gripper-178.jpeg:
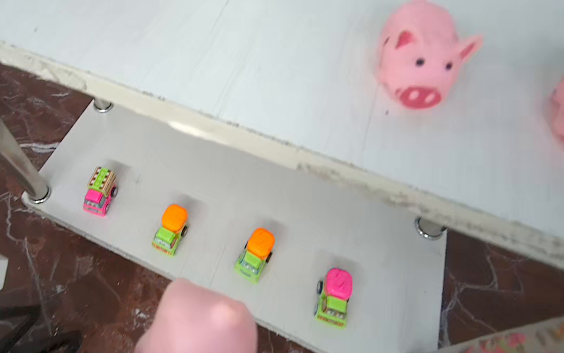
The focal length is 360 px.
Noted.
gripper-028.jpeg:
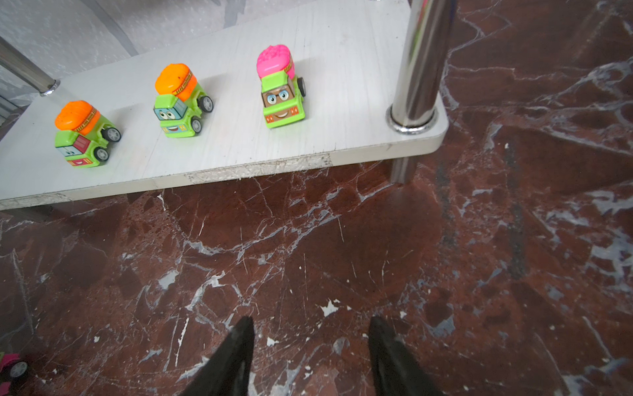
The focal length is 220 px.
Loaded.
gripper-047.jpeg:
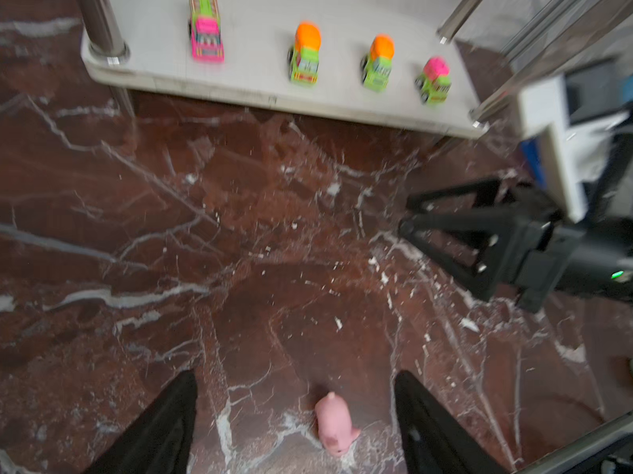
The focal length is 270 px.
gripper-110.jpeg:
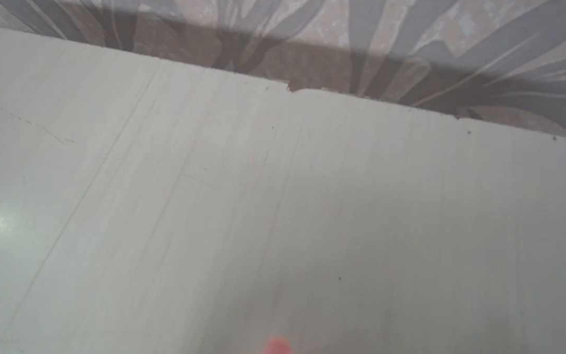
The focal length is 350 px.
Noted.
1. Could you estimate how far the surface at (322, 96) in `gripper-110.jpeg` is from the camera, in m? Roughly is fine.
0.17 m, roughly.
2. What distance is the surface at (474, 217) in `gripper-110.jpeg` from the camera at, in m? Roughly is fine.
0.14 m.
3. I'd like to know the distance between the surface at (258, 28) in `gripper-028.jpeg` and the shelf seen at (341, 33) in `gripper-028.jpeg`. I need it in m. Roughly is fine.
0.10 m
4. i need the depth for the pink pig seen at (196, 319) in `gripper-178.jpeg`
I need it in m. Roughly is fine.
The pink pig seen at (196, 319) in `gripper-178.jpeg` sits about 0.08 m away.
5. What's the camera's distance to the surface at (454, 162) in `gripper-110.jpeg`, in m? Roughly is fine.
Roughly 0.15 m.
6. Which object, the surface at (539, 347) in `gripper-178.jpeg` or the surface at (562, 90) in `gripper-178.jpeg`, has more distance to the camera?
That would be the surface at (539, 347) in `gripper-178.jpeg`.
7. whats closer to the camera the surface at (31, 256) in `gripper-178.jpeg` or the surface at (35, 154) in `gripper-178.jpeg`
The surface at (31, 256) in `gripper-178.jpeg`, it seems.
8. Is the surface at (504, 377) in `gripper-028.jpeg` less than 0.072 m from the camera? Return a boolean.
false
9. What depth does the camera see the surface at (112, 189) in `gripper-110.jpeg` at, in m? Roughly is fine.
I'd say 0.14 m.
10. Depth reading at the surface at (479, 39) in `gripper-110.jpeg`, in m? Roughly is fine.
Maybe 0.30 m.
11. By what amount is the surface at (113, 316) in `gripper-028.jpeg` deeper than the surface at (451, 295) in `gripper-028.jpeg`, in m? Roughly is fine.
0.06 m more distance.
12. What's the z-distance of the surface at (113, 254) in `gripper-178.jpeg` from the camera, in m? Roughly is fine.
Estimated at 0.46 m.
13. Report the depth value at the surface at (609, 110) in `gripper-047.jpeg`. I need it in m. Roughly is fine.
Its depth is about 0.17 m.
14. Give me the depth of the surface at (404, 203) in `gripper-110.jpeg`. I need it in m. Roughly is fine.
Around 0.14 m.
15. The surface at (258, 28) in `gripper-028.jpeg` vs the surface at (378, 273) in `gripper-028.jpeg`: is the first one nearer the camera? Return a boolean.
false
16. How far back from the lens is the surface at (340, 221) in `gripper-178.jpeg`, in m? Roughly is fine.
Close to 0.48 m.
